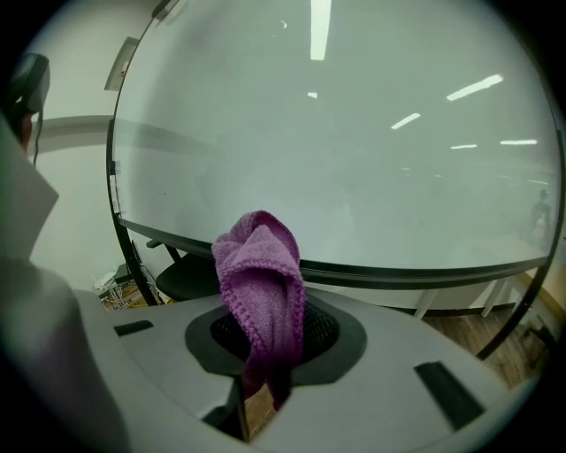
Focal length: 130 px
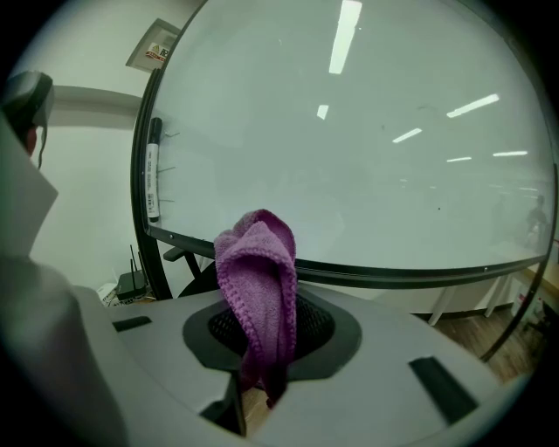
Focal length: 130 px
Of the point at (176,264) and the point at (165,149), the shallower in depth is the point at (165,149).
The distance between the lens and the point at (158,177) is six inches.
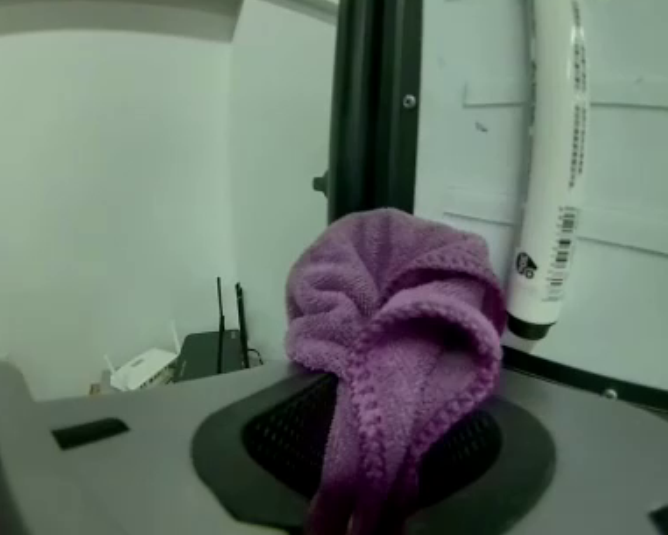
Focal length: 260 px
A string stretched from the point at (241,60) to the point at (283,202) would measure eighteen inches.
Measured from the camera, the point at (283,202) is twenty-eight inches away.
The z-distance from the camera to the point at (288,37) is twenty-six inches.
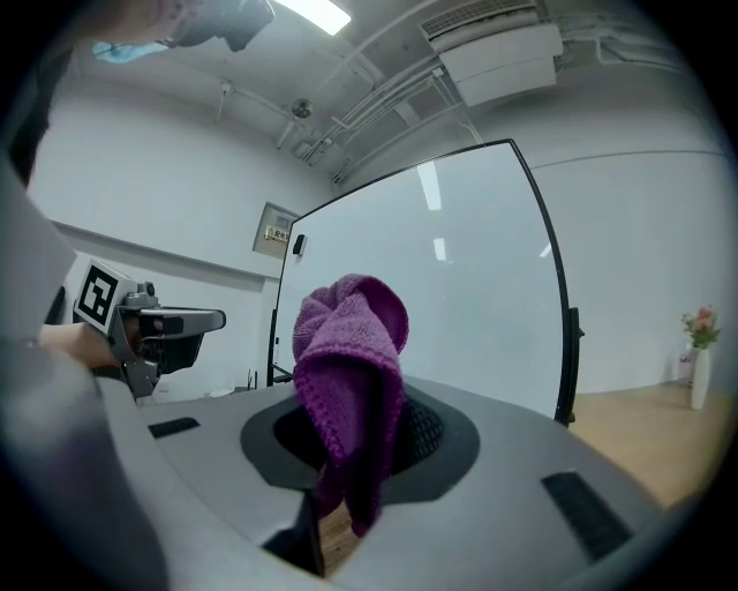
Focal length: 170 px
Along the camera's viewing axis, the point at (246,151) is fifty-two inches out.
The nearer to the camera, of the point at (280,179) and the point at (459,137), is the point at (459,137).
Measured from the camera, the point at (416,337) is eighteen inches away.
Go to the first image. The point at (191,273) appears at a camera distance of twenty-four inches.
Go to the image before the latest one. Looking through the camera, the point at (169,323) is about thirty-one inches away.
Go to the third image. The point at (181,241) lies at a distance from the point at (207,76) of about twenty inches.
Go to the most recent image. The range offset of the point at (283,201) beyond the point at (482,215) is forty-nine inches.
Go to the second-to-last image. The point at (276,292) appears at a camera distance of thirty-one inches.
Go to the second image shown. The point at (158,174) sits six inches from the camera.
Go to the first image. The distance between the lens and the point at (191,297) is nineteen inches.
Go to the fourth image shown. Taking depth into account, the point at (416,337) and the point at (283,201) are seventy-six inches apart.
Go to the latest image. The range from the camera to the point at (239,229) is fifty-two inches.
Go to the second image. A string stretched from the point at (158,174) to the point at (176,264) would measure thirty-four inches.
